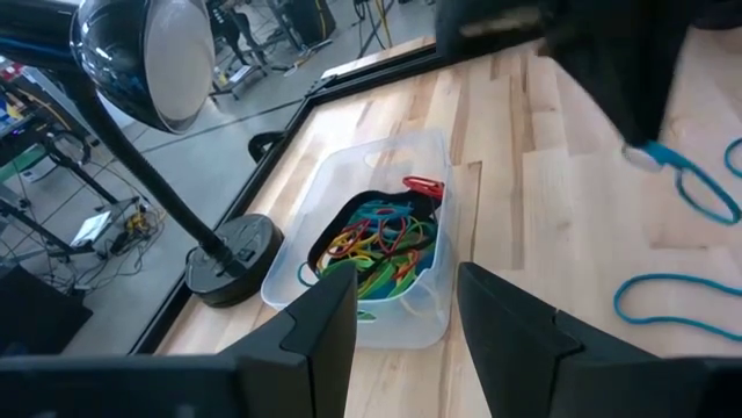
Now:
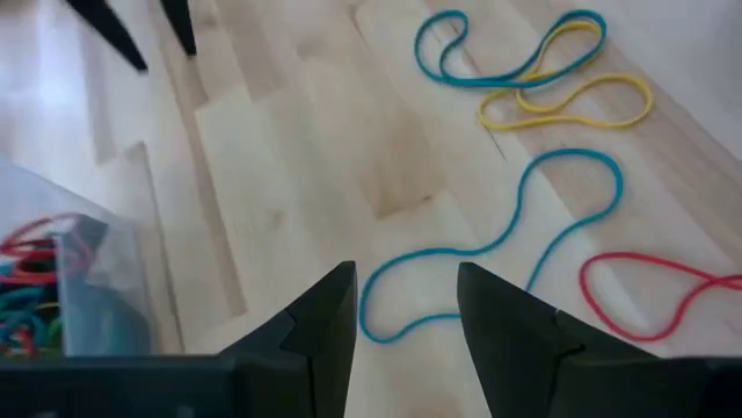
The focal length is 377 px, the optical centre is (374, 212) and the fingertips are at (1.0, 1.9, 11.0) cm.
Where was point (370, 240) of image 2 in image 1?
[639, 258]
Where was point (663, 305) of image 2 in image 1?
out of view
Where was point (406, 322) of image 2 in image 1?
[652, 315]
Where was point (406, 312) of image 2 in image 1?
[655, 310]
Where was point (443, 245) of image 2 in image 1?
[710, 279]
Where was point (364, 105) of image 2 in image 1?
[662, 178]
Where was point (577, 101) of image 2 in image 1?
out of view
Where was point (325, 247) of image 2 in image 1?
[598, 252]
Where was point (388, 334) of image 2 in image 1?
[634, 317]
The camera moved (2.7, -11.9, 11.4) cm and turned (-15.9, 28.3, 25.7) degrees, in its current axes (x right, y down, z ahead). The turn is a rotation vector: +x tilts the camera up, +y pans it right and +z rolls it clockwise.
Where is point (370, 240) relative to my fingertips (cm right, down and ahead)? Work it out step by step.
Same point in image 1: (639, 258)
Lens distortion: small
Corrected for the turn = (639, 258) rotated by (15.9, -28.3, -25.7) degrees = (401, 90)
Parallax in y = 90 - 240 = -150 px
Pixels from centre = 90 - 212 = -122 px
Depth = (focal length * move down - pixels from centre * move ahead) / parallax = (377 * (-11.9) - (-122) * 11.4) / (-150) = (-4486.3 - (-1390.8)) / (-150) = -3095.5 / (-150) = 20.6 cm
Right of the camera = (x - centre x) * depth / focal length = (370 - 374) * 20.6 / 377 = -0.2 cm
Down from the camera = (y - centre y) * depth / focal length = (240 - 212) * 20.6 / 377 = 1.5 cm
Offset = (right, down, depth) - fingertips = (-0.2, 1.5, 20.6) - (1.0, 1.9, 11.0) = (-1.2, -0.4, 9.6) cm
Between the fingers? no
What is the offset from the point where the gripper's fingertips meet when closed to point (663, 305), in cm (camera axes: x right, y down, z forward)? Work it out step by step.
Same point in image 1: out of view, so can't triangulate
Depth ~ 16.2 cm
Right of the camera ~ 12.6 cm
Down from the camera ~ 4.1 cm
Offset = (right, down, depth) - fingertips = (12.6, 4.1, 16.2) - (1.0, 1.9, 11.0) = (11.6, 2.2, 5.2) cm
Between the fingers? no
